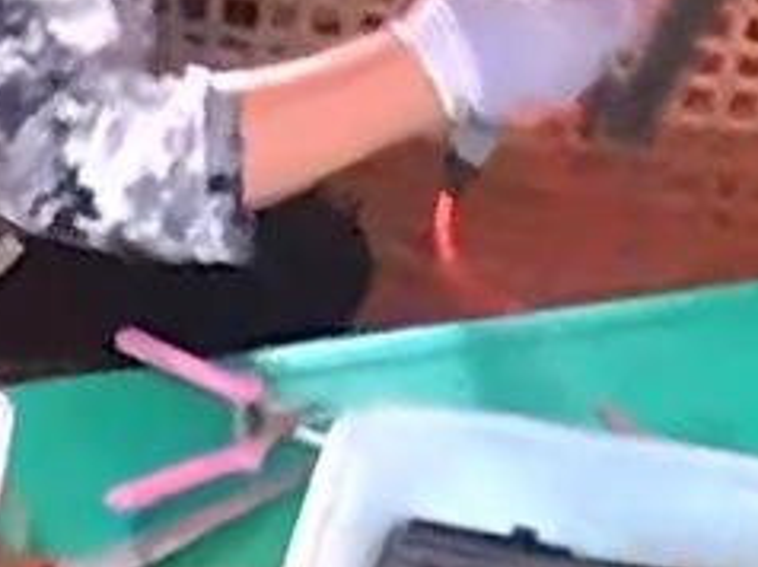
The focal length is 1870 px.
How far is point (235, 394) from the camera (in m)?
1.111
